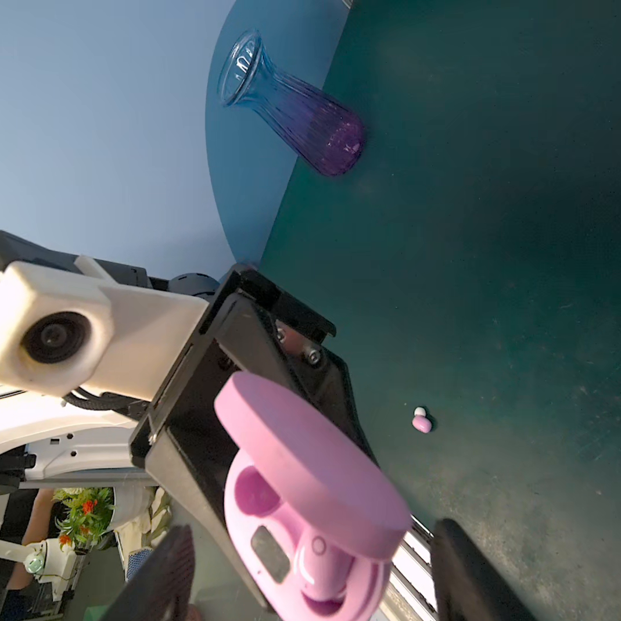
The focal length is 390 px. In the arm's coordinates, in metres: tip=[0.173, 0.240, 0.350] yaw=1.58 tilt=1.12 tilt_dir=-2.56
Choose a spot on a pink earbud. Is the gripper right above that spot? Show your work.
Pink earbud: at (333, 574)
Going straight down, the gripper lands at: (317, 546)
Offset right in the picture ≈ 0.003 m
Offset up in the picture ≈ -0.005 m
Picture right, in the arm's axes = (cos(yaw), sin(yaw)) = (cos(1.58), sin(1.58)) = (-0.009, 1.000)
Picture up, in the arm's axes = (-sin(yaw), cos(yaw)) = (-1.000, -0.009)
Move = offset right · picture right + offset up · picture up = 0.003 · (-0.009, 1.000) + (-0.005) · (-1.000, -0.009) = (0.005, 0.003) m
Goal = tip + move = (0.173, 0.240) + (0.005, 0.003) = (0.178, 0.243) m
Length of the move = √(0.005² + 0.003²) = 0.006 m
Lined up (within 0.02 m)? 0.006 < 0.02, so yes
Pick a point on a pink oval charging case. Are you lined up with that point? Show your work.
Pink oval charging case: at (317, 514)
Going straight down, the gripper lands at: (317, 546)
Offset right in the picture ≈ 0.015 m
Offset up in the picture ≈ 0.008 m
Picture right, in the arm's axes = (cos(yaw), sin(yaw)) = (cos(1.58), sin(1.58)) = (-0.009, 1.000)
Picture up, in the arm's axes = (-sin(yaw), cos(yaw)) = (-1.000, -0.009)
Move = offset right · picture right + offset up · picture up = 0.015 · (-0.009, 1.000) + 0.008 · (-1.000, -0.009) = (-0.008, 0.015) m
Goal = tip + move = (0.173, 0.240) + (-0.008, 0.015) = (0.165, 0.255) m
Length of the move = √((-0.008)² + 0.015²) = 0.017 m
Lined up (within 0.02 m)? 0.017 < 0.02, so yes
